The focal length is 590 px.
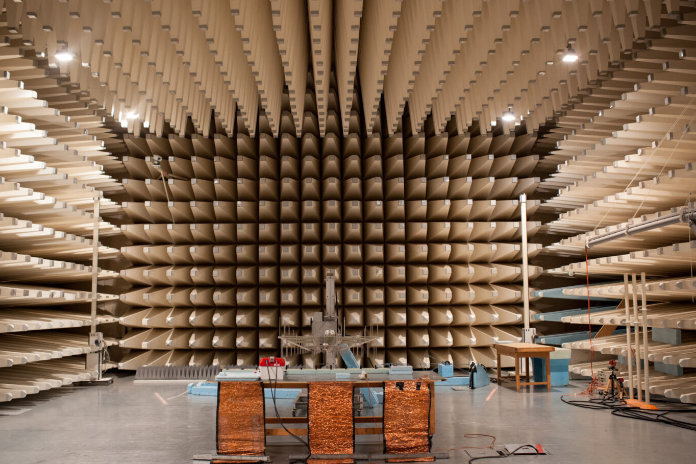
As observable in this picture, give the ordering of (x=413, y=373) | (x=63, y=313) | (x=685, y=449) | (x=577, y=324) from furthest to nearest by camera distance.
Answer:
(x=577, y=324) > (x=63, y=313) > (x=413, y=373) > (x=685, y=449)

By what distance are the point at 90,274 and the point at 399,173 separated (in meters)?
5.54

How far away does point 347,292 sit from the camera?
34.4ft

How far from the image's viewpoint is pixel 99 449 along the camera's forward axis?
5004mm

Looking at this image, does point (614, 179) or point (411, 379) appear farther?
point (614, 179)

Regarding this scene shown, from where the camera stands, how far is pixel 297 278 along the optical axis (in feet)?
34.7

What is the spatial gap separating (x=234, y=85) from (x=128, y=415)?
4.45 m

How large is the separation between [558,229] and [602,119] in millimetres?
2995

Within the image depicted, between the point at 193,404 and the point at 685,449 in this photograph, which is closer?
the point at 685,449

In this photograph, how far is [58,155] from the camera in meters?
7.88

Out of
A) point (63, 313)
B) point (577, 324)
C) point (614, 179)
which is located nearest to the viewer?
point (614, 179)

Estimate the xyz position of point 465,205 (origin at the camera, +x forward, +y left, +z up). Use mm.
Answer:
(10552, -2081, 463)

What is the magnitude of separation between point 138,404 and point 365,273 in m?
4.60

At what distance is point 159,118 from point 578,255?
25.6ft

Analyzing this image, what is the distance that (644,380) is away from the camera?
7063mm

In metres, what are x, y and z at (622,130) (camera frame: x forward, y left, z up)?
(7.55, -3.49, 1.29)

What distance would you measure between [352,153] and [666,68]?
5.59 metres

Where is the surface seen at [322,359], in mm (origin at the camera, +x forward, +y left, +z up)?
(10660, 452, -2274)

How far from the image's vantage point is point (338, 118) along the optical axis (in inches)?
434

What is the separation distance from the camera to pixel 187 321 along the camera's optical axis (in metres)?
10.4

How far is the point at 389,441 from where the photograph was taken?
4.96 meters

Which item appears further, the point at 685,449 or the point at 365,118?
the point at 365,118

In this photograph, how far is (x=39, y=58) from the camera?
8.28m
